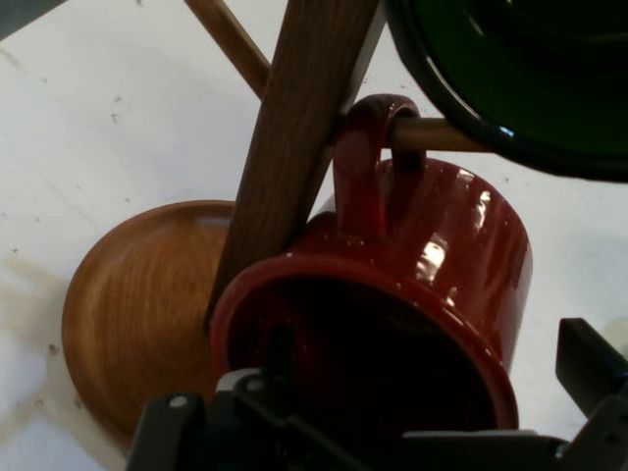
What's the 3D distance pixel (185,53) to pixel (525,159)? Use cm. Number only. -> 37
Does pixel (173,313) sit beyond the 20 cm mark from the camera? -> yes
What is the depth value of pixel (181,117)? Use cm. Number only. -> 39
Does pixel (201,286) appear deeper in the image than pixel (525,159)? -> yes
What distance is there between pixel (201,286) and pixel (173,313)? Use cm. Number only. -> 2
